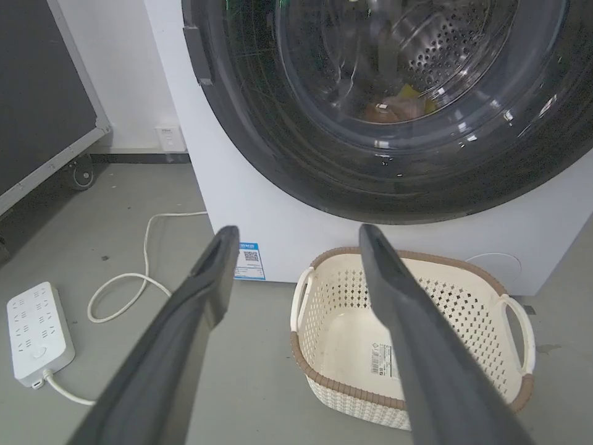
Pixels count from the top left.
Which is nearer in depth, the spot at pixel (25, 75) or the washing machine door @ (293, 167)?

washing machine door @ (293, 167)

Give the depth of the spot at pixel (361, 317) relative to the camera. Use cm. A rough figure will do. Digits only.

59

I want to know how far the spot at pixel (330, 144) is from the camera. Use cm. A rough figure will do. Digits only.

41

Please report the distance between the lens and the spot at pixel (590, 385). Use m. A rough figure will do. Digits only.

0.46

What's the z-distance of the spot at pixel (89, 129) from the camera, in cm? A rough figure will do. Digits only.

103

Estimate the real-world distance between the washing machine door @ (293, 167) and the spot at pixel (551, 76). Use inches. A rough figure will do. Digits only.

12

